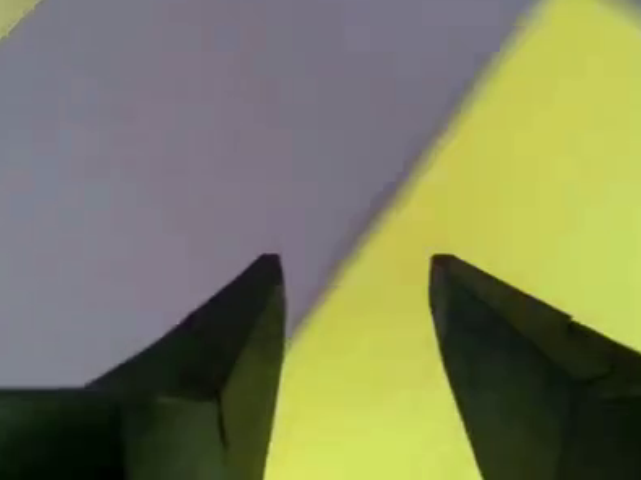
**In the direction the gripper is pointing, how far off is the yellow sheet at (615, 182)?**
0.074 m

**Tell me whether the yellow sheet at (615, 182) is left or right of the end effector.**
right

